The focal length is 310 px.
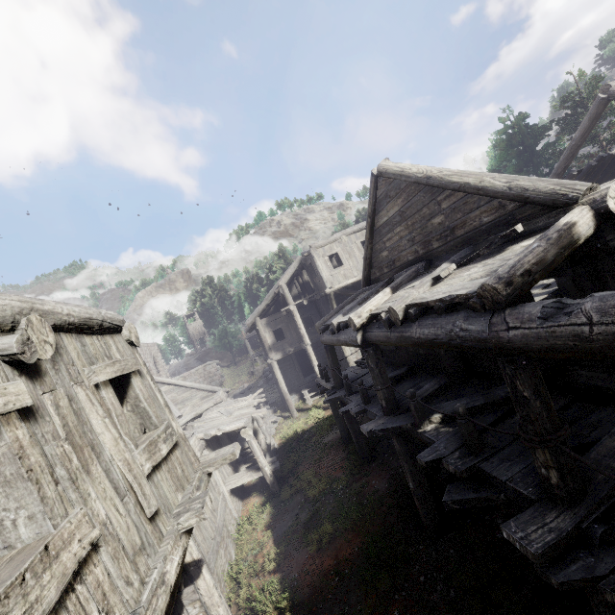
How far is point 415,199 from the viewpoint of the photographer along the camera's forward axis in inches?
303

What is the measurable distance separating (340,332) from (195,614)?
9.42m

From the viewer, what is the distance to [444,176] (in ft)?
21.5

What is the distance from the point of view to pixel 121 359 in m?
4.29

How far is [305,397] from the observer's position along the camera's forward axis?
23.8 meters

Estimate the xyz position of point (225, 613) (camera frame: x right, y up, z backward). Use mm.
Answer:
(-2457, -9152, -9195)

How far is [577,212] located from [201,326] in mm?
72161

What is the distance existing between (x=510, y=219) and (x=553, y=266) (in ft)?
6.44

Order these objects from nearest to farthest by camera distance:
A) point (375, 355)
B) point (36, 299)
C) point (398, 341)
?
point (36, 299)
point (398, 341)
point (375, 355)

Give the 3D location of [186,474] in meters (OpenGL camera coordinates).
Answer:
(-1.86, -2.57, -4.73)

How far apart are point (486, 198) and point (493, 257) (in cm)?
133

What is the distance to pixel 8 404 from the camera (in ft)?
7.41

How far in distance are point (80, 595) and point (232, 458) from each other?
3034 mm

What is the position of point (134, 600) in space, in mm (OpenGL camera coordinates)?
(-1428, -2409, -2531)

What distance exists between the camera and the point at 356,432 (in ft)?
39.9

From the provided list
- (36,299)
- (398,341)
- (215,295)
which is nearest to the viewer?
(36,299)

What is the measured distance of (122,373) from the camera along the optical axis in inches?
162

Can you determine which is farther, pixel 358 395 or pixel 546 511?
pixel 358 395

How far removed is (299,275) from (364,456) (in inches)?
578

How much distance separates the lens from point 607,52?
7350 centimetres

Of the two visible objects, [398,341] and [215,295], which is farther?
[215,295]

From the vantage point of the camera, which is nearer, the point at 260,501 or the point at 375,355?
the point at 375,355

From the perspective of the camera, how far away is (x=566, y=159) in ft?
40.6
